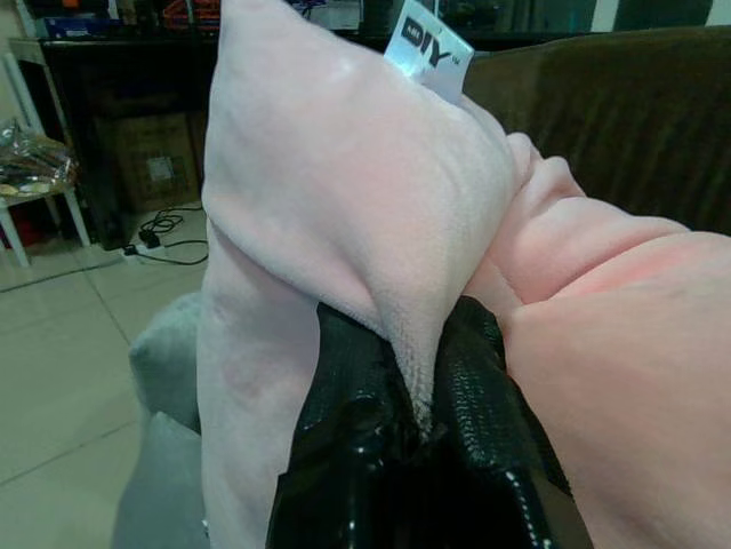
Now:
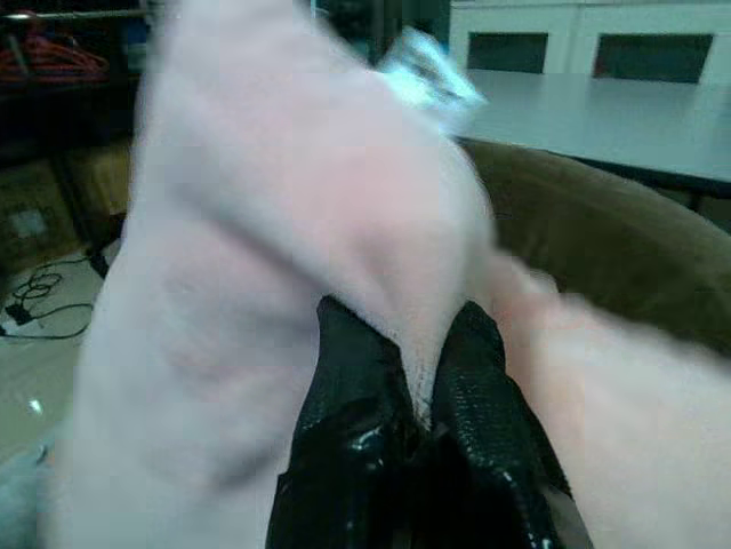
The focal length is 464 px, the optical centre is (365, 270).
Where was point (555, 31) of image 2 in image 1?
out of view
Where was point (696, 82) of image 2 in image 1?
out of view
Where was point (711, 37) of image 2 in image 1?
out of view
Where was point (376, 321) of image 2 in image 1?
moved
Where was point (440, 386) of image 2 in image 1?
on the gripper
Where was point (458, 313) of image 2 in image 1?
on the gripper
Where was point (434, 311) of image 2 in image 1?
moved
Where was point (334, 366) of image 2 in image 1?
on the gripper
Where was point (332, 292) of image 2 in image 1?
moved
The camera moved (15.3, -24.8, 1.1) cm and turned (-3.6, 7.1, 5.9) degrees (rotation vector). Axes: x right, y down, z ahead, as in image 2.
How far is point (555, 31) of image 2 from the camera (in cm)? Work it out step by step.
In image 1: out of view, so can't triangulate
Estimated depth: about 108.1 cm
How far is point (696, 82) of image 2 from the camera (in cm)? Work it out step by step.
In image 1: out of view, so can't triangulate
Estimated depth: about 93.2 cm
